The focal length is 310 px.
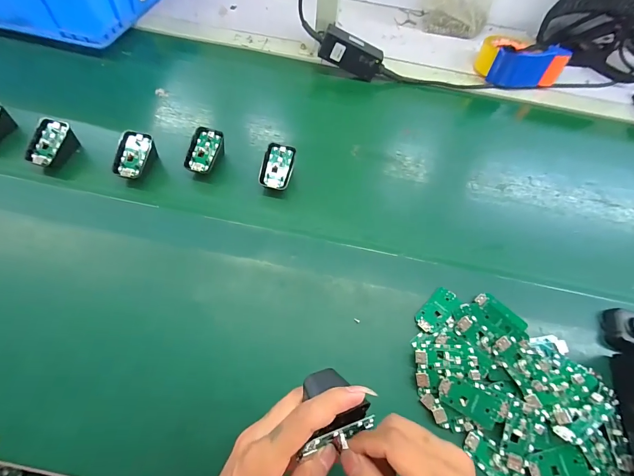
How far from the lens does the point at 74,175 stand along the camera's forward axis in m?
0.453

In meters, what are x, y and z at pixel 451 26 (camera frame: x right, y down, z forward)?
(0.305, -0.478, 0.705)

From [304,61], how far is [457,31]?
365 millimetres

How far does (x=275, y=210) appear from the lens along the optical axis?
46.0 centimetres

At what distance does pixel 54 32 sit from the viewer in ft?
1.865

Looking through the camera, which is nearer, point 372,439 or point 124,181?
point 372,439

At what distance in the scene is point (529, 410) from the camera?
327mm

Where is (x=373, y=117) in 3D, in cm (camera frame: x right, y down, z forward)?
(12.6, -26.9, 70.0)

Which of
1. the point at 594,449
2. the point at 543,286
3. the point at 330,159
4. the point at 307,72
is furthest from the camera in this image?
the point at 330,159

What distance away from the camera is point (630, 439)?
13.32 inches

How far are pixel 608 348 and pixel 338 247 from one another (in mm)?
356

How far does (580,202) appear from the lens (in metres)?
0.503

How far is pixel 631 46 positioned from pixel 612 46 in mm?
36

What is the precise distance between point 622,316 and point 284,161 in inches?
18.97

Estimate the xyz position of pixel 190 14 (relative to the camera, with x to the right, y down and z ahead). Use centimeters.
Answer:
(-27.8, -49.2, 68.8)

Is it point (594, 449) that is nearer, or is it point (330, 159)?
point (594, 449)

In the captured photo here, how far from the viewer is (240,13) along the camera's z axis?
0.711 meters

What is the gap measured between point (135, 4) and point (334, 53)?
0.425 meters

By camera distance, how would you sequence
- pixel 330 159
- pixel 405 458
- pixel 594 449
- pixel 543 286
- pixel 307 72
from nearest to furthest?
pixel 405 458 → pixel 594 449 → pixel 543 286 → pixel 307 72 → pixel 330 159

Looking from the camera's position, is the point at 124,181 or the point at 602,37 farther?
the point at 602,37

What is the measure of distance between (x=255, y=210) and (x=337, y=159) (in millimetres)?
343

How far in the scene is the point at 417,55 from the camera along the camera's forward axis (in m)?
0.683

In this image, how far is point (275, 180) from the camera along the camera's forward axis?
0.454 meters
